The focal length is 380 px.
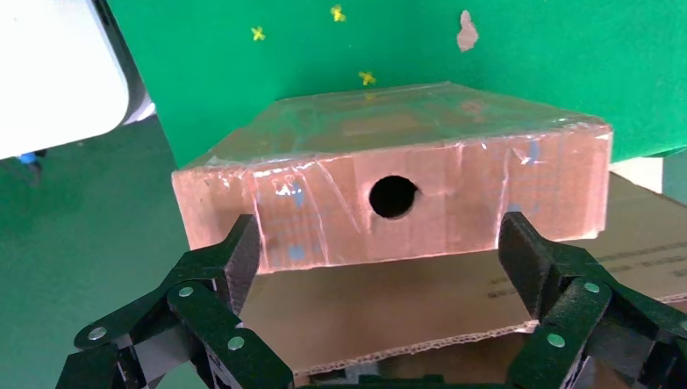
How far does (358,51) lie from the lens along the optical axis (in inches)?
14.29

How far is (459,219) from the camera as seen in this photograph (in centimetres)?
15.2

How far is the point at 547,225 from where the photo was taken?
15.3cm

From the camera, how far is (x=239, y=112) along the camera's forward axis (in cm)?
39.5

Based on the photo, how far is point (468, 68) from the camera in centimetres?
36.3

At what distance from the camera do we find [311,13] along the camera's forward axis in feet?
1.159

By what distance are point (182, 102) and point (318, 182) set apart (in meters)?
0.304

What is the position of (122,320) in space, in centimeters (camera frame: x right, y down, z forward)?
(-5.4, 3.1, 9.4)

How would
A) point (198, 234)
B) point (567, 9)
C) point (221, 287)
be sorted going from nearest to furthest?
point (221, 287) < point (198, 234) < point (567, 9)

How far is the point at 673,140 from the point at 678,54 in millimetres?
85

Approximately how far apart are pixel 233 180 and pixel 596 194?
0.467 ft

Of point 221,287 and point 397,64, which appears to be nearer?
point 221,287

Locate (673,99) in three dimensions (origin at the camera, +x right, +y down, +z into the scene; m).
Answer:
(0.323, -0.093, 0.362)

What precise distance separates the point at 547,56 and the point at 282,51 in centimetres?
25.0

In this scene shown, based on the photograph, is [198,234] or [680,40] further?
[680,40]

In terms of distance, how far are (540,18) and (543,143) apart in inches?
10.50

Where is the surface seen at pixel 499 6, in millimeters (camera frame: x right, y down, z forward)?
(141, -170, 343)

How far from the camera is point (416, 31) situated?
354 mm

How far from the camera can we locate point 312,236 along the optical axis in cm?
15.4

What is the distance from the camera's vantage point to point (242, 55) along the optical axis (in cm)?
37.2

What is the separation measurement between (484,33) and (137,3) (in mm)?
323

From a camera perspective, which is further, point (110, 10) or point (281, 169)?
point (110, 10)

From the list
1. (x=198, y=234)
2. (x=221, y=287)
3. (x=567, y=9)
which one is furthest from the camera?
(x=567, y=9)
